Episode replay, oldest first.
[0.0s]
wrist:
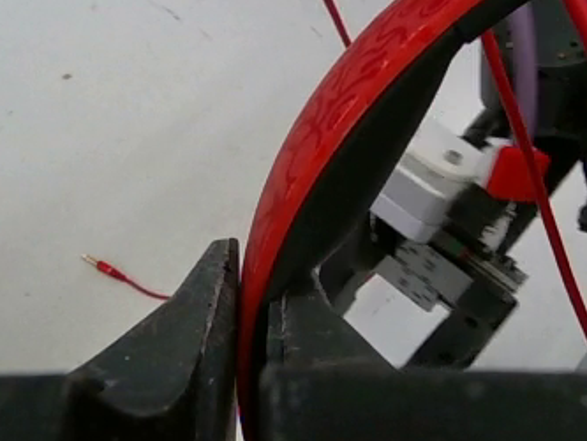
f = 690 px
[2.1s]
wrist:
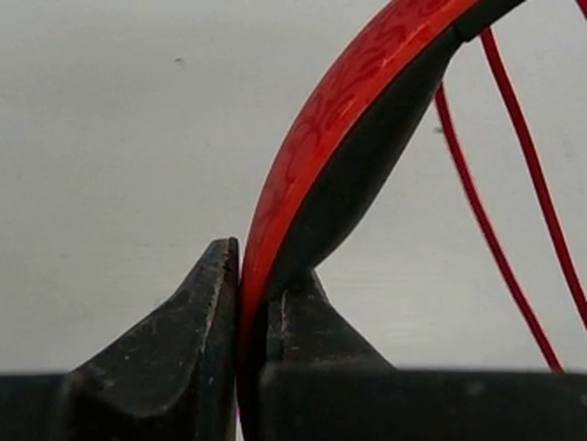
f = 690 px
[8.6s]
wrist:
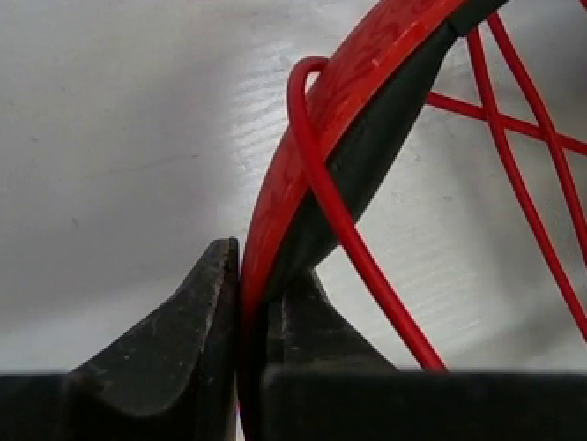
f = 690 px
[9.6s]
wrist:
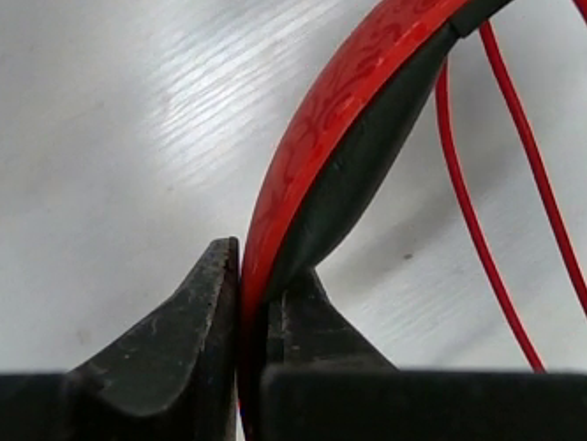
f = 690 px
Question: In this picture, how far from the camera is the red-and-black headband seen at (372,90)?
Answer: roughly 104 mm

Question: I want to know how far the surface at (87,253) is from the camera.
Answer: roughly 220 mm

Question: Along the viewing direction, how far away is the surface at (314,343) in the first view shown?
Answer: roughly 92 mm

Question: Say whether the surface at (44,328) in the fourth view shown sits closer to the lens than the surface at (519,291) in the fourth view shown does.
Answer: yes

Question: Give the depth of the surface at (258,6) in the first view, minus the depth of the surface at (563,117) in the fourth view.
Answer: 364 mm

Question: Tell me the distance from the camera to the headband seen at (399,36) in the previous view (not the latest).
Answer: roughly 103 mm

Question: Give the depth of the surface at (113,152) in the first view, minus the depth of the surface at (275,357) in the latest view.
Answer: 480 mm

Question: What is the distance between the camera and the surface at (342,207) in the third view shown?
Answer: roughly 109 mm

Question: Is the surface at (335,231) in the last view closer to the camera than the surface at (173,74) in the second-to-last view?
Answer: yes

